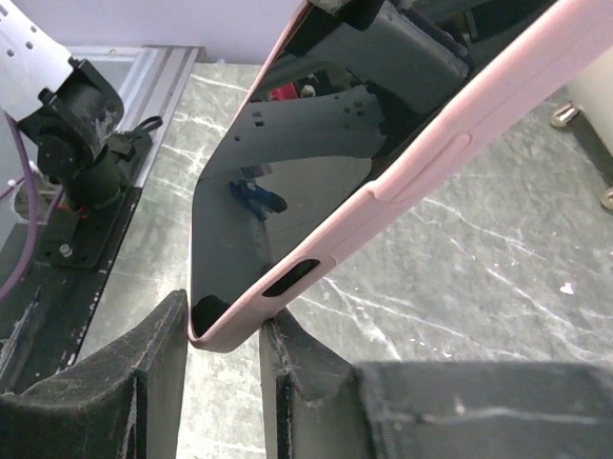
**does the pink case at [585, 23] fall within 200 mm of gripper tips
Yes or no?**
Yes

